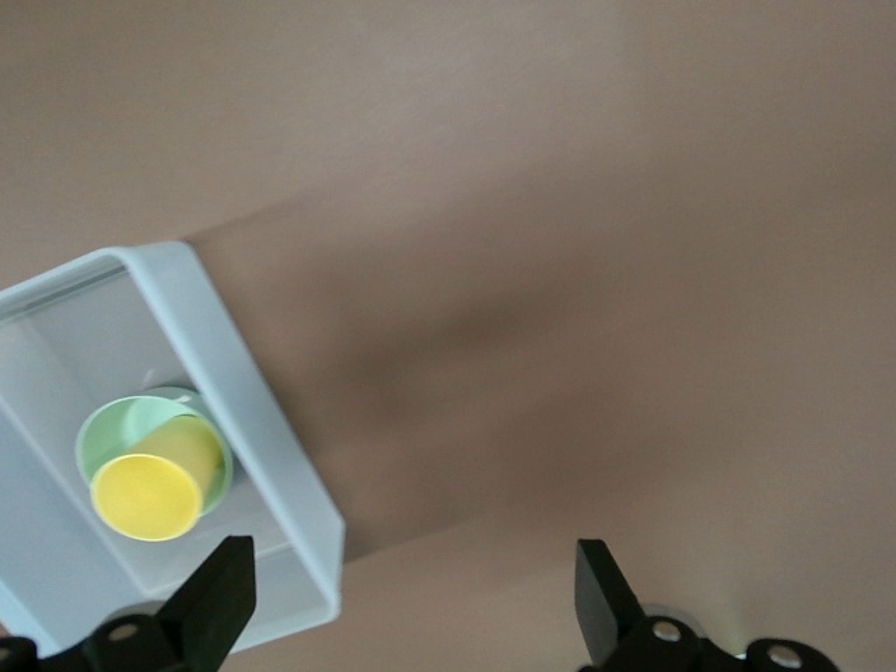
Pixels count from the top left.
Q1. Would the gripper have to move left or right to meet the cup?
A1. Left.

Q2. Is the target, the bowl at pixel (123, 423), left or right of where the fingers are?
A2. Left.

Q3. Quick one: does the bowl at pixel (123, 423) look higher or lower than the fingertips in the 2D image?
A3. Higher.

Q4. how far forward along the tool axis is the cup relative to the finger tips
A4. About 21.3 centimeters.

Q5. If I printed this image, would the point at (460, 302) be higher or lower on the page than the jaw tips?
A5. Higher.

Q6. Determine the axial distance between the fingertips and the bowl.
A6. About 29.5 centimeters.

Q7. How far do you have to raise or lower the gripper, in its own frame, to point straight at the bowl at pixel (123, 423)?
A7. Down: 3.4 centimeters.

